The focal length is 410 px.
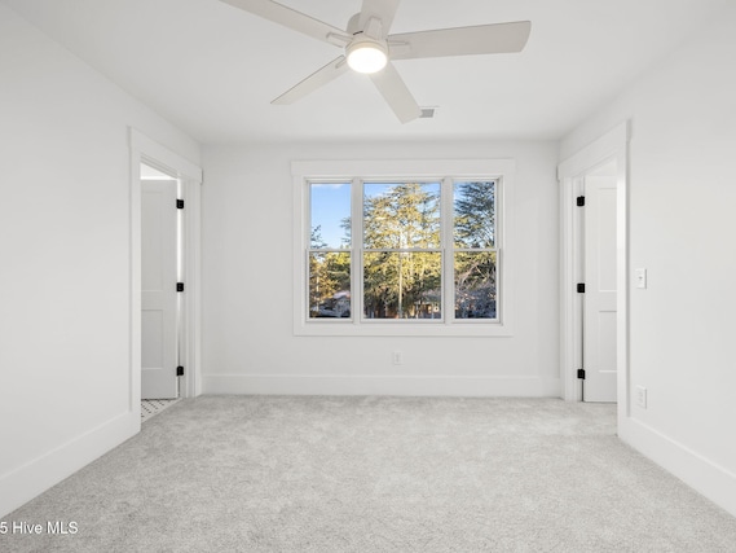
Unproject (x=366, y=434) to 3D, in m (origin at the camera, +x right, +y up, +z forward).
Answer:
(-0.01, -1.14, 2.96)

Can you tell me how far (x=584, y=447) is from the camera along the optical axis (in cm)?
271

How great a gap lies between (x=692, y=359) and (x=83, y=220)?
11.9ft

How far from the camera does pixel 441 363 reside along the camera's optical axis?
396 cm

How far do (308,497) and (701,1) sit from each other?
3089 millimetres

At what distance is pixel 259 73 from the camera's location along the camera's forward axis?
2639 millimetres

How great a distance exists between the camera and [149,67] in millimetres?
2591

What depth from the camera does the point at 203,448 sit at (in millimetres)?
2733

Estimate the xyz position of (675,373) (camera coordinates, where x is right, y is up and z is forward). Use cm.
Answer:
(178, -56, 234)

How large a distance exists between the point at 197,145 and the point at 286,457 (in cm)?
302

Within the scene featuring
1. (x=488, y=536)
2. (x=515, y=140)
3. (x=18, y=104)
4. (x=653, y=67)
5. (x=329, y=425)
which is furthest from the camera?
(x=515, y=140)

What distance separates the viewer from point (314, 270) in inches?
165

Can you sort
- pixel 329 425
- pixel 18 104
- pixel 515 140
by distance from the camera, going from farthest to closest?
pixel 515 140 → pixel 329 425 → pixel 18 104

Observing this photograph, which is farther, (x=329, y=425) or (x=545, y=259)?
(x=545, y=259)

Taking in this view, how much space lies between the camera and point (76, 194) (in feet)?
8.15

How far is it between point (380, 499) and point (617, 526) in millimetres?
1095

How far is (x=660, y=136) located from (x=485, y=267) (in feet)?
6.25

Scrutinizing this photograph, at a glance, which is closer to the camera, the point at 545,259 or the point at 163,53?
the point at 163,53

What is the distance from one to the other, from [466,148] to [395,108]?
6.28ft

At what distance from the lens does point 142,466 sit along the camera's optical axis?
2479 mm

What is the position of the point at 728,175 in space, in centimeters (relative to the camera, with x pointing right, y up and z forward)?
(177, 49, 198)

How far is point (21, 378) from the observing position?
6.92 ft

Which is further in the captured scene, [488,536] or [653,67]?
[653,67]
